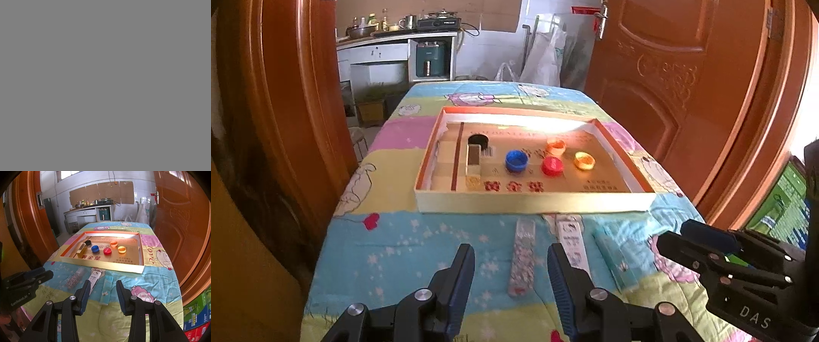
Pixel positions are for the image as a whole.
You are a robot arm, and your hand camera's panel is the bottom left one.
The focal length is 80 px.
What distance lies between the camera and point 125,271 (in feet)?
0.758

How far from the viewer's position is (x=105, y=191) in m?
1.502

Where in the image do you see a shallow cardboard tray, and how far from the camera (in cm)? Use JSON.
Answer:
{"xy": [101, 267], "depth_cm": 25.2}

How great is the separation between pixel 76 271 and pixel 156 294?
0.836 feet

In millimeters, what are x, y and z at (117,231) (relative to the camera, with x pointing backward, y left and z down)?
(-385, -69, -147)

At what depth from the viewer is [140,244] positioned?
1.002 feet

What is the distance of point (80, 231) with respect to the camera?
546 mm

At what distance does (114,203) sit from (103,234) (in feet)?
5.900

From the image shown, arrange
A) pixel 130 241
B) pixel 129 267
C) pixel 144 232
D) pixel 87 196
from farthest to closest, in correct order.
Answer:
pixel 87 196 > pixel 144 232 > pixel 130 241 > pixel 129 267

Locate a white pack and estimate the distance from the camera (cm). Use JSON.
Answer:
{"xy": [94, 279], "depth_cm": 22.1}

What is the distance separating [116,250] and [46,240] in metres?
0.335

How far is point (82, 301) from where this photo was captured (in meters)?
0.075

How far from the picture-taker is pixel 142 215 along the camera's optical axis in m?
1.128

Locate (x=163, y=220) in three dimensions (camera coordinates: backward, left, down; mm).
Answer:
(-619, -639, -435)

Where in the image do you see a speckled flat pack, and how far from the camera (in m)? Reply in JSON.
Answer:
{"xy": [76, 279], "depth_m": 0.221}

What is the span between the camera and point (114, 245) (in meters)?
0.316

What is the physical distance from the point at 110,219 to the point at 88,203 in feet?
2.856

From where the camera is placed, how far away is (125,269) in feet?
0.750

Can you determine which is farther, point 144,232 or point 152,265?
point 144,232

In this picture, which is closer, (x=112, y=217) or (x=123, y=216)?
(x=112, y=217)

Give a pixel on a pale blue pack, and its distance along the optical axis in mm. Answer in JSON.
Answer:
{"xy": [107, 289], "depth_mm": 193}
